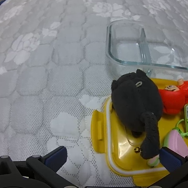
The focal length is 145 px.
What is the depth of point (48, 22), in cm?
33.3
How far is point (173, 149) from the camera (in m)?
0.172
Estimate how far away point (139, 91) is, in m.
0.175
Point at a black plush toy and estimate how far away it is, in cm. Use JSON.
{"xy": [135, 104], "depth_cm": 17.5}
